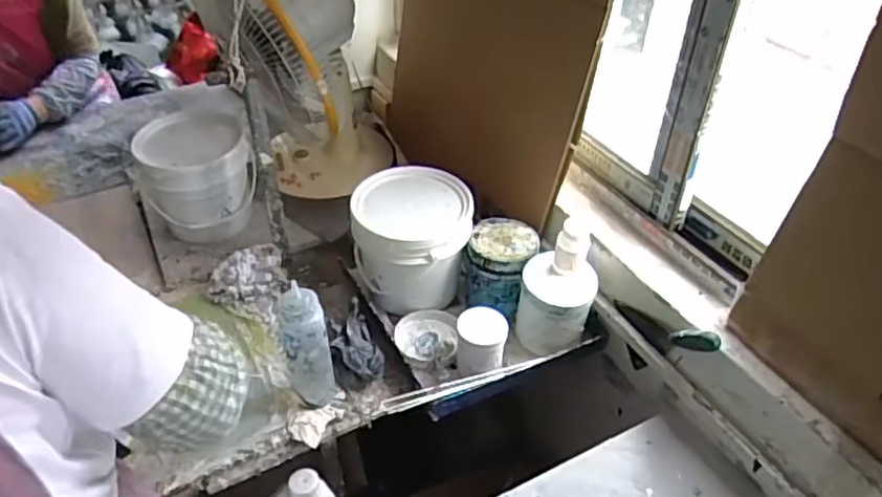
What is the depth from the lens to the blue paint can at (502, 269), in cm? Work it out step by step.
Edge pixels: (513, 218), (479, 306)
Actual size across the view ≈ 16.2 cm
Size in the image = sqrt((513 - 479)^2 + (306 - 218)^2) = 94 px
Focal length ≈ 660 px
Distance from the camera = focal length * actual size / size in the image = 660 * 16.2 / 94 = 113.7 cm
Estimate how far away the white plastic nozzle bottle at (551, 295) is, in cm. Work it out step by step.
Edge pixels: (569, 216), (548, 354)
Actual size across the view ≈ 22.0 cm
Size in the image = sqrt((569 - 548)^2 + (354 - 216)^2) = 140 px
Distance from the camera = focal length * actual size / size in the image = 660 * 22.0 / 140 = 103.7 cm
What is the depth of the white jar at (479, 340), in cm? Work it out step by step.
Edge pixels: (481, 306), (481, 373)
Actual size across the view ≈ 10.5 cm
Size in the image = 373 - 306 = 67 px
Distance from the camera = focal length * actual size / size in the image = 660 * 10.5 / 67 = 103.4 cm
